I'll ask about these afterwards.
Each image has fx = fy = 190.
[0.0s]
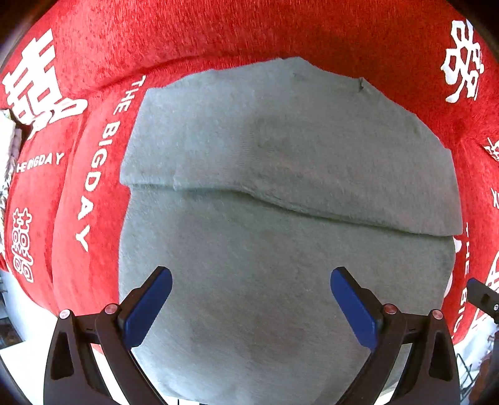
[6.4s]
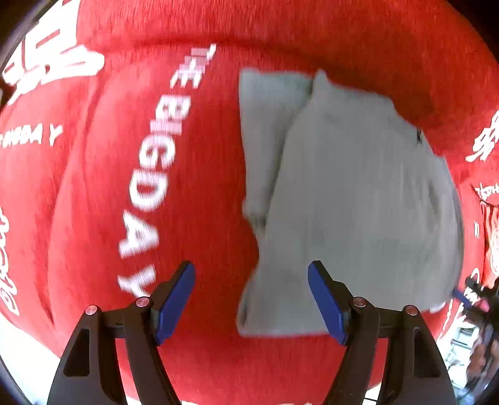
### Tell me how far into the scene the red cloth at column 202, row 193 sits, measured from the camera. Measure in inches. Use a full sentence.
The distance between the lens and the red cloth at column 202, row 193 is 5.7 in.

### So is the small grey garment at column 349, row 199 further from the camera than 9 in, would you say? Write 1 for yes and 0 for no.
0

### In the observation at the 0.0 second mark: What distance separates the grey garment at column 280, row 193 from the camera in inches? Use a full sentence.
The grey garment at column 280, row 193 sits 6.8 in from the camera.

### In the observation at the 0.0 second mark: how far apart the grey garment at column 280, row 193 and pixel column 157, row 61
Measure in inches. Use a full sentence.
The 3D distance between the grey garment at column 280, row 193 and pixel column 157, row 61 comes to 11.9 in.

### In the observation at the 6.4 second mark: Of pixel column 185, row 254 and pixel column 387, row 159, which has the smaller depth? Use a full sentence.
Measured from the camera, the closer of pixel column 185, row 254 and pixel column 387, row 159 is pixel column 185, row 254.

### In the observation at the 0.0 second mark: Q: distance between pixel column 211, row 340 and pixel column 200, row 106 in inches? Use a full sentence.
The real-world distance between pixel column 211, row 340 and pixel column 200, row 106 is approximately 10.1 in.

